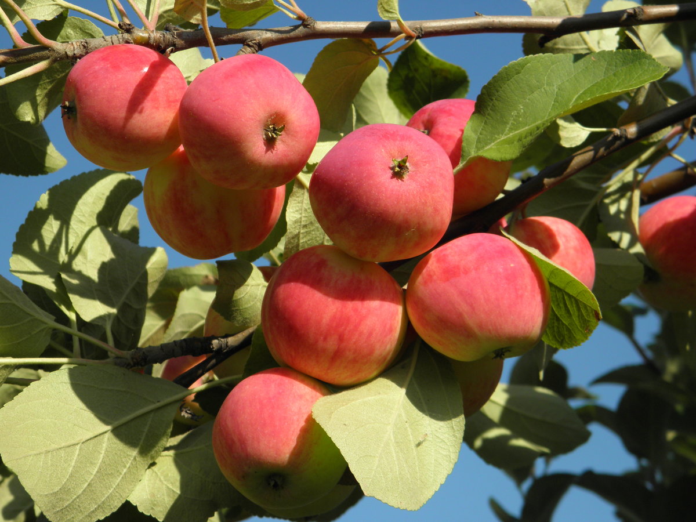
> distance from camera to the shaded leaf near (399, 428)? A rough figure will do.
0.42 meters
> What is the Euclidean distance between the shaded leaf near (399, 428) and the apple near (333, 316)? A rough figure will do.
0.05 meters
> Is the apple near (333, 316) in front of the surface at (315, 78), as seen from the camera? Answer yes or no.
Yes
> how far the green leaf near (547, 96) from the surface at (485, 148)
A rough figure will do.
0.04 meters
> how far is the surface at (217, 157) from the surface at (419, 413) in real life
A rough figure will do.
0.14 meters
> Is the separation between the green leaf near (547, 96) and the camera under 0.9 meters? Answer yes or no.
Yes
